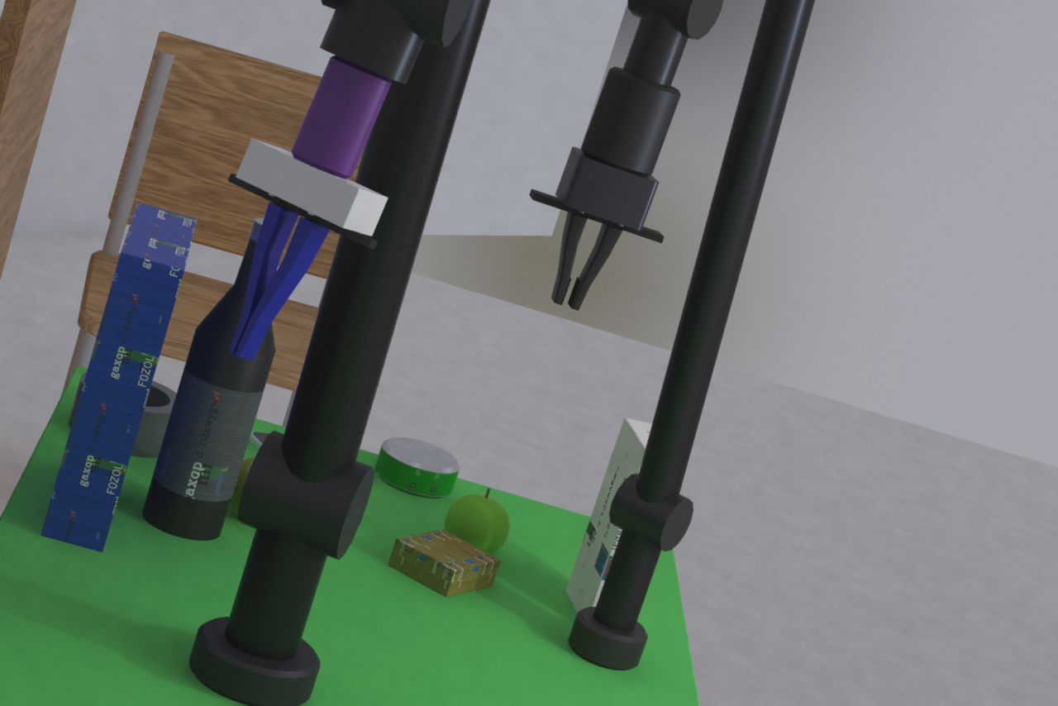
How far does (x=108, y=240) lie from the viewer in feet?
15.995

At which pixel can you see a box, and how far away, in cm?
(119, 377), 251.9 cm

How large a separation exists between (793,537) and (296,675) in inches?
152.03

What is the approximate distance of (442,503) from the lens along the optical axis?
2.977 metres

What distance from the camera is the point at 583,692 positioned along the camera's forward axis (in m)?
2.604

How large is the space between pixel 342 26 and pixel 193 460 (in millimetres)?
825

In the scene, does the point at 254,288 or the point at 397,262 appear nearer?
the point at 254,288

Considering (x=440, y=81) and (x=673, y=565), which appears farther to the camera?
(x=673, y=565)

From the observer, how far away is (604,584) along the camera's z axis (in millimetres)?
2684

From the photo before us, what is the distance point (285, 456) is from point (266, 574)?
0.100m

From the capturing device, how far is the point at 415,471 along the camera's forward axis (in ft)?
9.719

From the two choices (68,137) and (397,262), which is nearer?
(397,262)

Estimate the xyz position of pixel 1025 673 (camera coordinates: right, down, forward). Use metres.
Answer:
(0.993, 0.641, 5.765)

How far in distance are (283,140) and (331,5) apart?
2.962 m

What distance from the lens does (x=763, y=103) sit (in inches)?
98.16

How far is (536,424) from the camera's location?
6344mm

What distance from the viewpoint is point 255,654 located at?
7.739ft

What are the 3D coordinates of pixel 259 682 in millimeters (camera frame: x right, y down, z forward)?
(-219, 268, 2342)
